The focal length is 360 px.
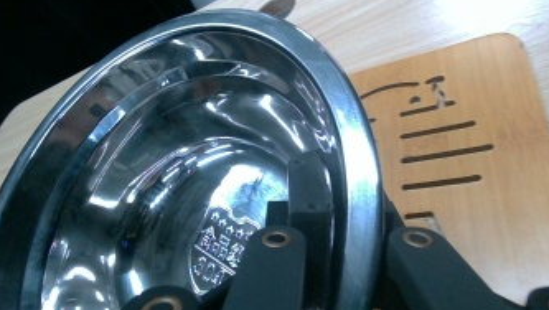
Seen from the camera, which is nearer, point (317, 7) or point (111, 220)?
point (111, 220)

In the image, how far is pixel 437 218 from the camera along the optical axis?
0.496ft

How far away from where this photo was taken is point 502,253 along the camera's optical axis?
13.1 centimetres

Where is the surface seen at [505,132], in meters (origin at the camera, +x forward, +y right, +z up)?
(0.156, 0.105, 0.010)

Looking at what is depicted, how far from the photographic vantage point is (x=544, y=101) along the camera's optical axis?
15.6cm

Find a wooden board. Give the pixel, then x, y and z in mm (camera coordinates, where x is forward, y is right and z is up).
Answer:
[480,169], at (153, 91, -6)

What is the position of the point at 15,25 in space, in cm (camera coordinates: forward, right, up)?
(114.5, -79.2, 39.7)

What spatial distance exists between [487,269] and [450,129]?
0.069 meters

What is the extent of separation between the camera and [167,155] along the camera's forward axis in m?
0.192

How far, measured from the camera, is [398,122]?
0.190 meters

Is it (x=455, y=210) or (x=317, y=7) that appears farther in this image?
(x=317, y=7)

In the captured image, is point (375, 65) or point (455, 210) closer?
point (455, 210)

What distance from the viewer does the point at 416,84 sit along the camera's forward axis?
0.197 metres

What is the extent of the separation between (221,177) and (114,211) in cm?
6.0

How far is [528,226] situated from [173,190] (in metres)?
0.160

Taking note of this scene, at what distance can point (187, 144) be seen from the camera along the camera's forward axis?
190 millimetres

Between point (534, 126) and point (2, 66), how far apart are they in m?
1.373

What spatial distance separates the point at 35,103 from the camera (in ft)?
1.965
